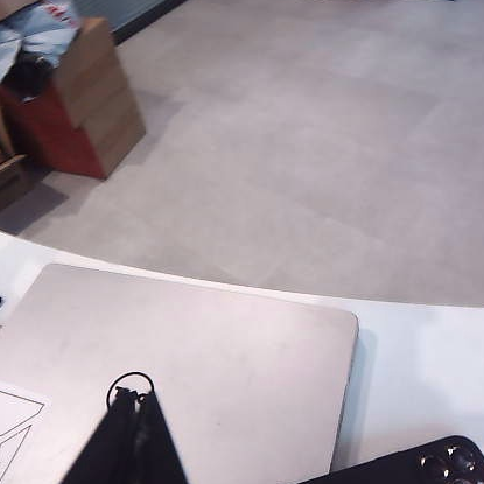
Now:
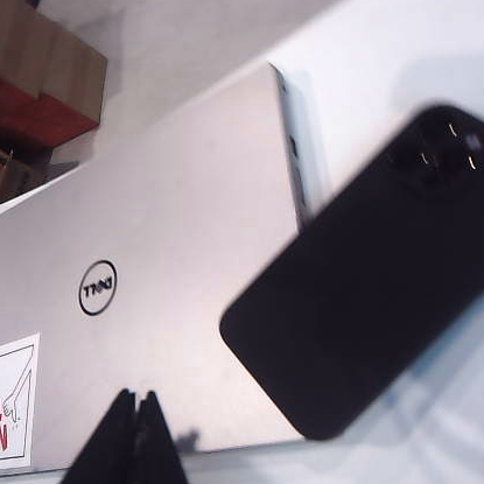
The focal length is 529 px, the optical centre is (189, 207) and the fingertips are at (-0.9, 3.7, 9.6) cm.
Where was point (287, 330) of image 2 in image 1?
out of view
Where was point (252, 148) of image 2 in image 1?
[316, 373]
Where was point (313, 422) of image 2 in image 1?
out of view
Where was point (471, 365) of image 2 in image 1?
out of view
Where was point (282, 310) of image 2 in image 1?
out of view
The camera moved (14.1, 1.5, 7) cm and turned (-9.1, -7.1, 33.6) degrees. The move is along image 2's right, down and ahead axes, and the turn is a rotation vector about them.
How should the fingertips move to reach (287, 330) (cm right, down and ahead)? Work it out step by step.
In image 1: out of view, so can't triangulate
Depth by eye ≈ 25.7 cm
Right of the camera = (x - centre x) * depth / focal length = (287 - 189) * 25.7 / 529 = 4.8 cm
Down from the camera = (y - centre y) * depth / focal length = (330 - 207) * 25.7 / 529 = 6.0 cm
From the fingertips = (right, down, depth) - fingertips = (4.8, 6.0, 25.7) - (-0.9, 3.7, 9.6) = (5.7, 2.3, 16.1) cm
Between the fingers? no
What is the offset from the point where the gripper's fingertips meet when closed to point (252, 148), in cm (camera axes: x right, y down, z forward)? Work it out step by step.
In image 1: (316, 373)
Lens distortion: small
Without the rotation = (316, 373) rotated by (9.1, 7.1, -33.6) degrees = (430, 177)
Disparity in x = 430 - 252 = 178 px
Pixels from centre = 430 - 189 = 241 px
Depth = (focal length * move right - pixels from centre * move ahead) / disparity = (529 * 14.1 - 241 * 7) / 178 = (7458.9 - 1687) / 178 = 5771.9 / 178 = 32.4 cm
Right of the camera = (x - centre x) * depth / focal length = (252 - 189) * 32.4 / 529 = 3.9 cm
Down from the camera = (y - centre y) * depth / focal length = (148 - 207) * 32.4 / 529 = -3.6 cm
From the fingertips = (right, down, depth) - fingertips = (3.9, -3.6, 32.4) - (-0.9, 3.7, 9.6) = (4.8, -7.3, 22.8) cm
Between the fingers? no
